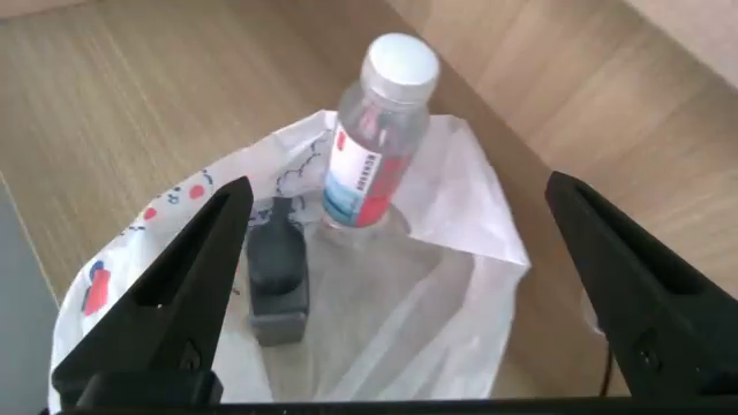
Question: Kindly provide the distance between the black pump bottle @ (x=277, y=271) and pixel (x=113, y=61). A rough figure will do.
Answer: roughly 0.31 m

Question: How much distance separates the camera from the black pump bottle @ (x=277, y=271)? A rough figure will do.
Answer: roughly 0.23 m

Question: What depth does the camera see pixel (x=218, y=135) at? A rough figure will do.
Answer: roughly 0.36 m

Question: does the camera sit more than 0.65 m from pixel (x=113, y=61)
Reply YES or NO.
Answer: NO

